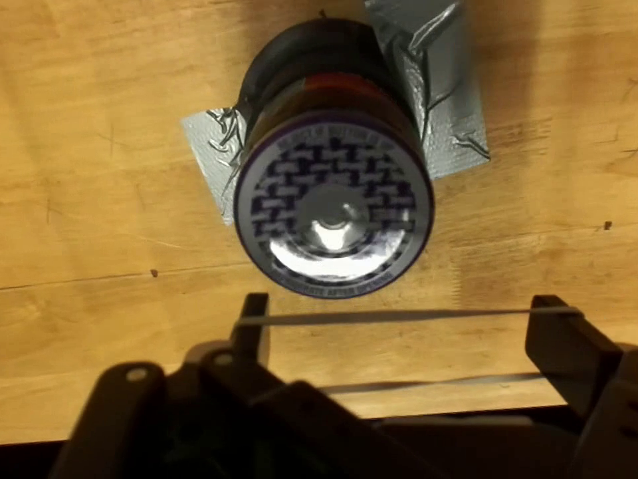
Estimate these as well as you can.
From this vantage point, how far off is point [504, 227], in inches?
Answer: 12.2 inches.
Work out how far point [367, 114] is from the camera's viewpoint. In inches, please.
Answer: 6.0 inches.
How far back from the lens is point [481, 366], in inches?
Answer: 14.2 inches.
